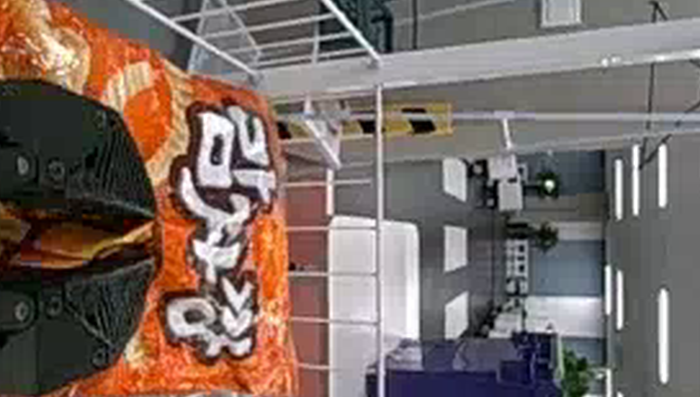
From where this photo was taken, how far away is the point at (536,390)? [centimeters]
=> About 84.3 cm
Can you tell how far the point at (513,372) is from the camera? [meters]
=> About 0.880 m
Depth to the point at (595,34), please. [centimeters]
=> About 28.6 cm
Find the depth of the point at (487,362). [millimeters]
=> About 947 mm
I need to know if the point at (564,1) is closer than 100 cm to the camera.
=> No
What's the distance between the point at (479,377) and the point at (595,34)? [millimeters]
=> About 705 mm
